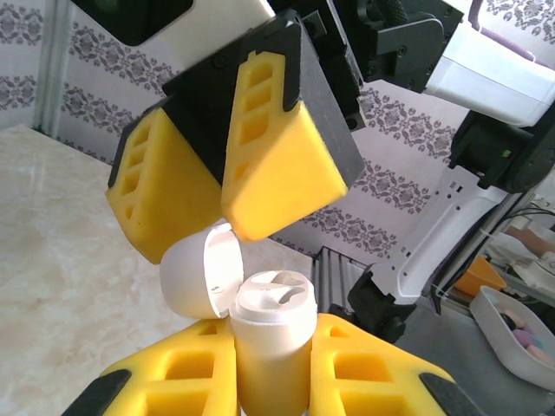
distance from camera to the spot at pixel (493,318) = 30.3 inches.
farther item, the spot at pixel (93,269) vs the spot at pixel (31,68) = The spot at pixel (31,68).
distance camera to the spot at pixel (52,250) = 19.2 inches.
